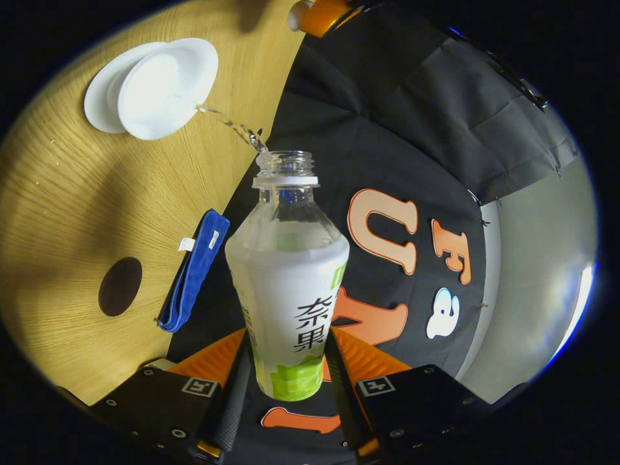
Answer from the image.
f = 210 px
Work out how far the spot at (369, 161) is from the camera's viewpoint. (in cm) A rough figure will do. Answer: Roughly 68 centimeters from the viewpoint.
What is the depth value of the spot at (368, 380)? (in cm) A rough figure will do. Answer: Looks like 6 centimeters.
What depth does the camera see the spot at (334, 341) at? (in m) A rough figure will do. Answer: Depth: 0.11 meters.
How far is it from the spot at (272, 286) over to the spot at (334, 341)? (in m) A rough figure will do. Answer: Roughly 0.07 meters in a straight line.
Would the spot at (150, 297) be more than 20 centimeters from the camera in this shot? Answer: yes
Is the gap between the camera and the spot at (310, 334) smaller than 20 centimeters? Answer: yes
